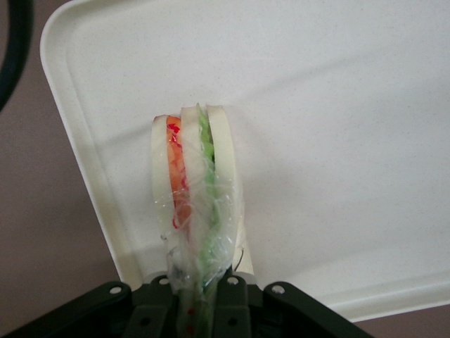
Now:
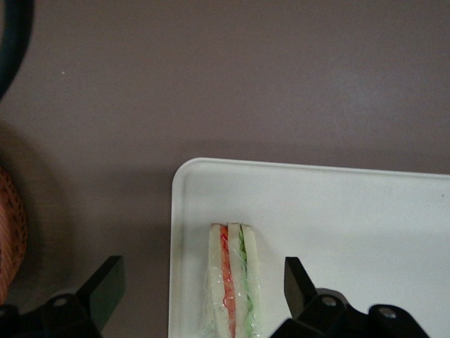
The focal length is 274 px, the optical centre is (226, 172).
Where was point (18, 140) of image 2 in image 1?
out of view
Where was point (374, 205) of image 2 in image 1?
out of view
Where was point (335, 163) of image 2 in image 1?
out of view
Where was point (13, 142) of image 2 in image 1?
out of view
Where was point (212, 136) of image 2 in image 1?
out of view
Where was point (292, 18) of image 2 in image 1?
out of view
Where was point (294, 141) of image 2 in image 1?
out of view
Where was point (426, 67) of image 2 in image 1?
out of view
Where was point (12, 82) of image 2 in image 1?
out of view
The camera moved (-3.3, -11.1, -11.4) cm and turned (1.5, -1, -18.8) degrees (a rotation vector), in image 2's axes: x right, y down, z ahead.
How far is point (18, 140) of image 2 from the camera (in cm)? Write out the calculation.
Same point in image 1: out of view, so can't triangulate
Depth ≈ 32.7 cm
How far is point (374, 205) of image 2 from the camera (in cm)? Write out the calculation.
Same point in image 1: out of view, so can't triangulate
Depth ≈ 28.8 cm
